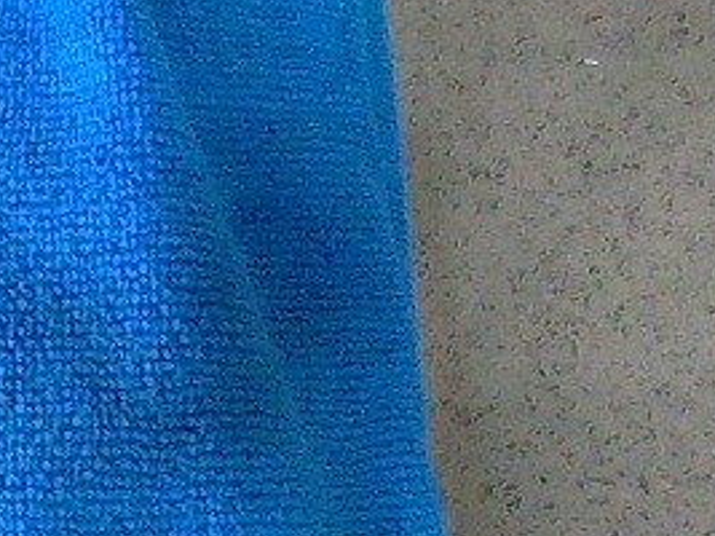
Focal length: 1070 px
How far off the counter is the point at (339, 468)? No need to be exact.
14 centimeters
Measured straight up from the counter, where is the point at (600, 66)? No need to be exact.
0 centimeters
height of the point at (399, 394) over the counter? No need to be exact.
13 centimeters
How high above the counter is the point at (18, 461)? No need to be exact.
16 centimeters
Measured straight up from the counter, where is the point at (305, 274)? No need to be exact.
14 centimeters
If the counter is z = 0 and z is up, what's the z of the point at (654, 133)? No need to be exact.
0 centimeters
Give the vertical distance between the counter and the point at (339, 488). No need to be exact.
14 centimeters
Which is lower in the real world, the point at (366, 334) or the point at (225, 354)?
the point at (366, 334)
